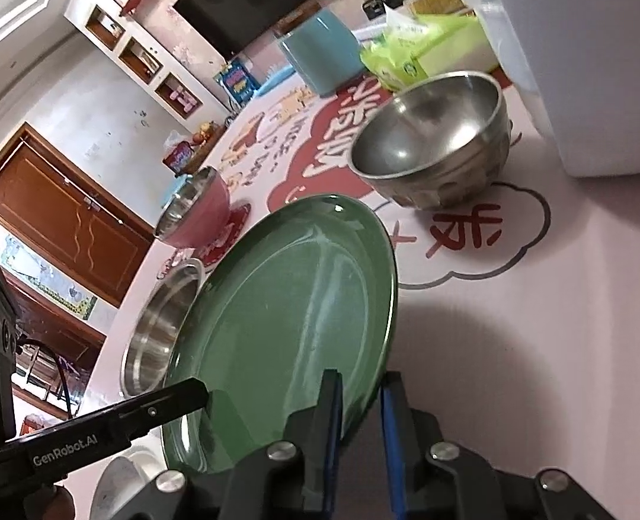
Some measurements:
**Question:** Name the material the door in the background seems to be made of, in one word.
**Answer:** Wood

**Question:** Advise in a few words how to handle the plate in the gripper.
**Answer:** Grip the rim firmly and lower it gently.

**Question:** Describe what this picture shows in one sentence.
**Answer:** A black gripper holds a tilted green plate over a table with a pale pink printed cloth, with bowls and other household items around it and a brown door in the background.

**Question:** Compare pixel [473, 156] with pixel [348, 24]: which one is closer to the camera?
**Answer:** pixel [473, 156]

**Question:** For this image, determine the depth of pixel [533, 321]. (in cm)
**Answer:** 15.1

**Question:** Give me the depth of the green plate near [294, 305]. (in cm)
**Answer:** 18.6

